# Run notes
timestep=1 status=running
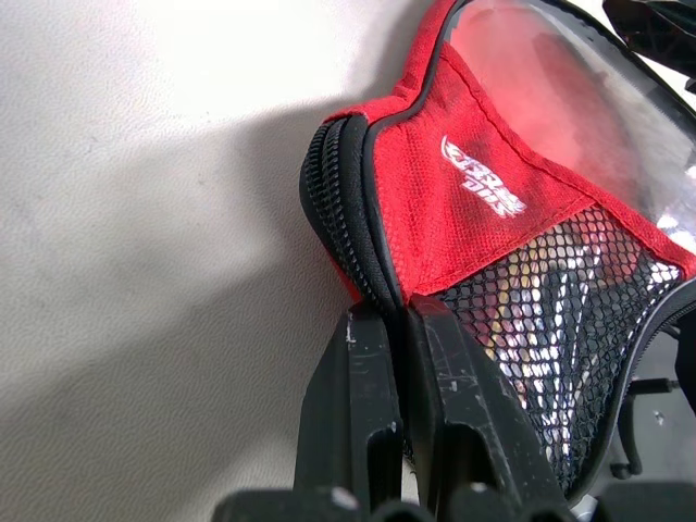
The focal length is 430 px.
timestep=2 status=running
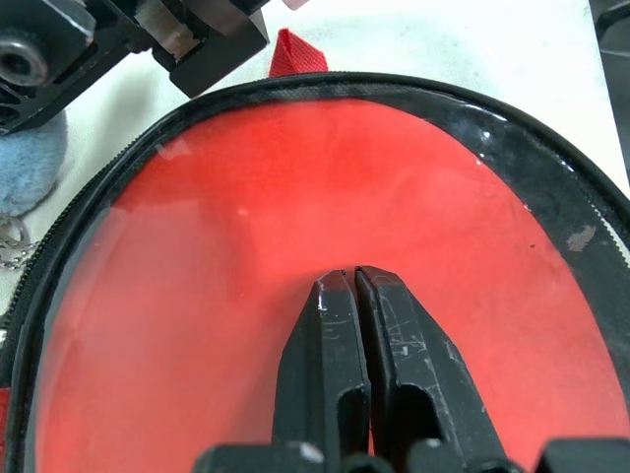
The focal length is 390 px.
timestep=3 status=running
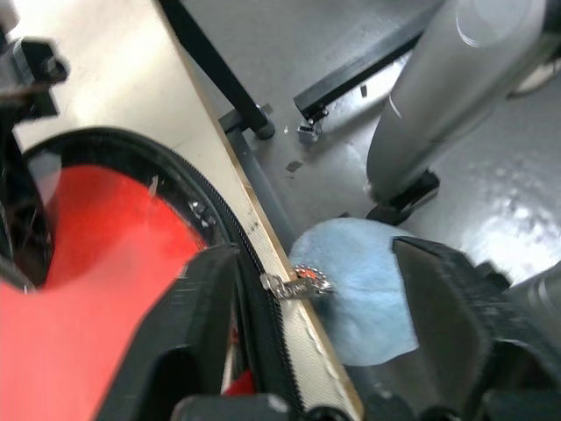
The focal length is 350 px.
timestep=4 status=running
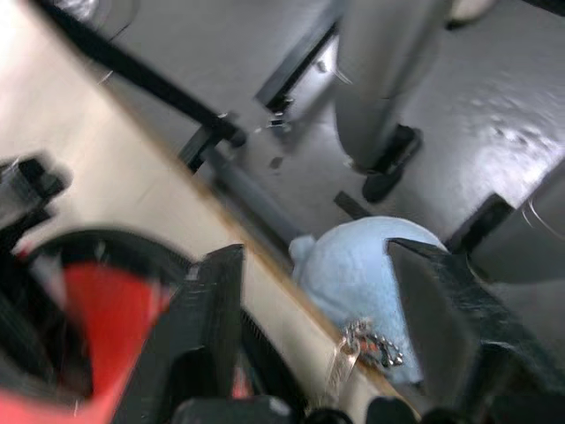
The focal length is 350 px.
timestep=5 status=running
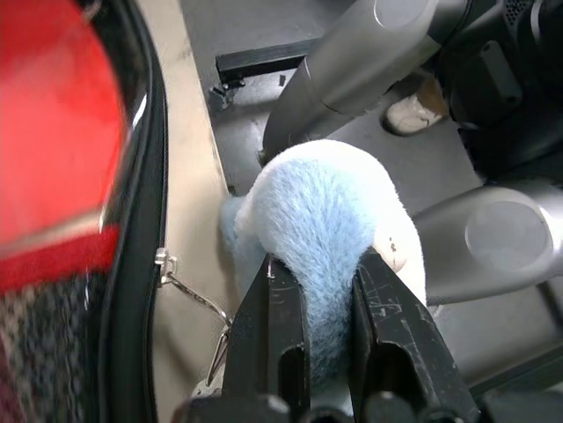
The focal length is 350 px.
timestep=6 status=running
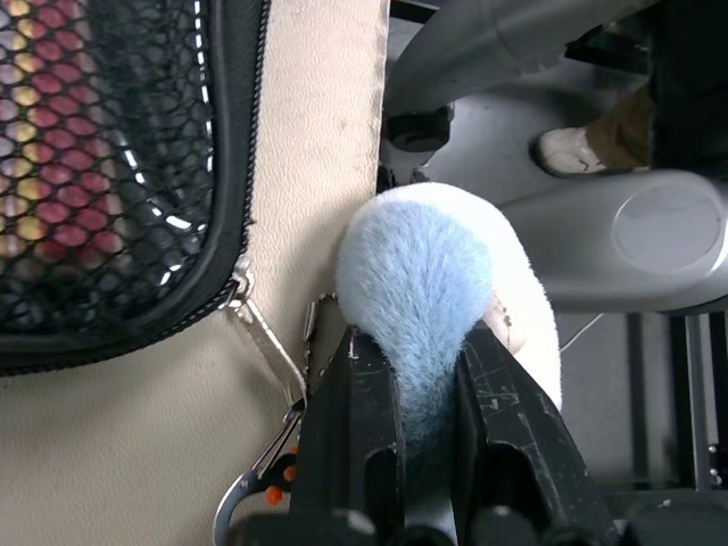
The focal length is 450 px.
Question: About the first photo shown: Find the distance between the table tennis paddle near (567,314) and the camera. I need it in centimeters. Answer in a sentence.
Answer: The distance between the lens and the table tennis paddle near (567,314) is 12.2 centimetres.

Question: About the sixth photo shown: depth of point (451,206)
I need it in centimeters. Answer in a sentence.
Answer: Point (451,206) is at a depth of 8.9 centimetres.

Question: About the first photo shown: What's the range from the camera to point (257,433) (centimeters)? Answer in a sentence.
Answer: Along the camera's viewing axis, point (257,433) is 10.3 centimetres out.

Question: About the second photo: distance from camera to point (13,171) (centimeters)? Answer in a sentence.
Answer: The camera sees point (13,171) at a depth of 13.2 centimetres.

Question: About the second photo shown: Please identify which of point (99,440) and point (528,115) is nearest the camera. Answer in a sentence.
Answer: Of the two, point (99,440) and point (528,115), the one nearest the camera is point (99,440).

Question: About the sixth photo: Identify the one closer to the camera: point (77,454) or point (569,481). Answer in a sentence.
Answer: Looking at point (77,454) and point (569,481), what sits nearer the lens is point (569,481).

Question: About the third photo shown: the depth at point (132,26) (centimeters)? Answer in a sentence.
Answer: From where the picture was taken, point (132,26) is about 22.1 centimetres away.

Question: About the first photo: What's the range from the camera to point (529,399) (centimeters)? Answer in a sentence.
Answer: Along the camera's viewing axis, point (529,399) is 10.7 centimetres out.

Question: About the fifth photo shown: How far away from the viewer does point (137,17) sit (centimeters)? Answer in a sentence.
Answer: Point (137,17) has a depth from the camera of 13.7 centimetres.

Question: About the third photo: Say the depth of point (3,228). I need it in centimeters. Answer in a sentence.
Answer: Point (3,228) is at a depth of 13.5 centimetres.

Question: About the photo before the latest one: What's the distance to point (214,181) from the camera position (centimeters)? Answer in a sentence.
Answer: The camera sees point (214,181) at a depth of 14.9 centimetres.

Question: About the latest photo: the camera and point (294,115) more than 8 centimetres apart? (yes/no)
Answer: Yes

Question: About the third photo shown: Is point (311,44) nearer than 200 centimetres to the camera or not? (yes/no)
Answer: Yes

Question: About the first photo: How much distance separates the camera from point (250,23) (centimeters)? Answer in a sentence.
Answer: The range from the camera to point (250,23) is 14.3 centimetres.

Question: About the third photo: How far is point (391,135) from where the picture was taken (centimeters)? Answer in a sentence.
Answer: The range from the camera to point (391,135) is 40.9 centimetres.

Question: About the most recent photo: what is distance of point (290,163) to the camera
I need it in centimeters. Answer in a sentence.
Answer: Point (290,163) is at a depth of 10.9 centimetres.

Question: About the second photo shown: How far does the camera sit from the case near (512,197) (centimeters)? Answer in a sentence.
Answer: The case near (512,197) lies at roughly 11.5 centimetres from the camera.

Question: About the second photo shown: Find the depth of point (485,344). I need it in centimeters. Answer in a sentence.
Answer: The camera sees point (485,344) at a depth of 9.9 centimetres.

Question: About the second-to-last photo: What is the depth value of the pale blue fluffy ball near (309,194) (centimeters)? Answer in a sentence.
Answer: The estimated depth of the pale blue fluffy ball near (309,194) from the camera is 8.0 centimetres.

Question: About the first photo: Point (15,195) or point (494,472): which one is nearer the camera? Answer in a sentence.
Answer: Of point (15,195) and point (494,472), the shallower in depth is point (494,472).

